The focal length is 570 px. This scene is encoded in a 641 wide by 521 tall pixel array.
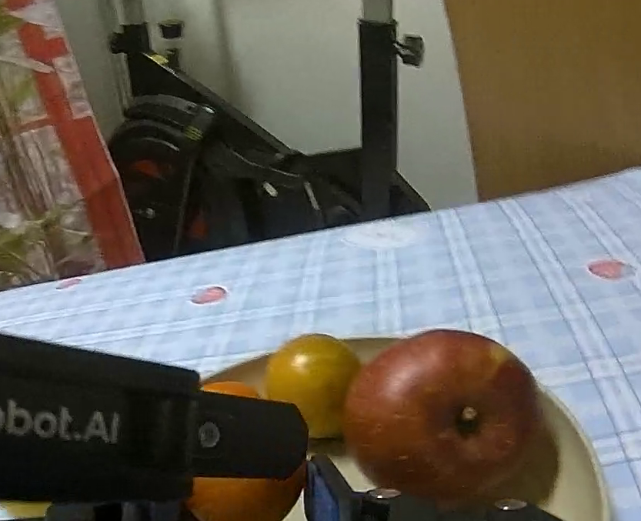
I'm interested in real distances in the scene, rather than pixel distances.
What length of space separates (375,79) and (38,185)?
70.8 cm

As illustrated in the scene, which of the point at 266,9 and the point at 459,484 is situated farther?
the point at 266,9

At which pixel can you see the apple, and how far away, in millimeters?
(442, 414), 170 millimeters

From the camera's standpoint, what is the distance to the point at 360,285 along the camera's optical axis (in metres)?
0.37

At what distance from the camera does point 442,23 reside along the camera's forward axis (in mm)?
1133

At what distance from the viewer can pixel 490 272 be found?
0.35 m

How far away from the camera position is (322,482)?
4.75 inches

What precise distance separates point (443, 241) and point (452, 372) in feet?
0.80

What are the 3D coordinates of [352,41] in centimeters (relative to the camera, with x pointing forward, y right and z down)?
(125.7, 8.4, -50.3)

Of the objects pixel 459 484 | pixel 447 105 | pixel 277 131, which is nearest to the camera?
pixel 459 484

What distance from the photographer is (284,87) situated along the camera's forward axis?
4.617ft

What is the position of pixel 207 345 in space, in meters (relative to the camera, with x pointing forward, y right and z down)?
(0.342, -0.068, 0.051)

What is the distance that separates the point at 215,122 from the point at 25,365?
1.18m

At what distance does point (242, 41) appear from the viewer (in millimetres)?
1402

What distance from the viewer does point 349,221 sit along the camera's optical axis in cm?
112.0

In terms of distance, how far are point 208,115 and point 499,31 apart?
79.0 centimetres

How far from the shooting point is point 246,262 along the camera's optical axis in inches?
17.55

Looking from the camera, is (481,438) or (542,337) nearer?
(481,438)
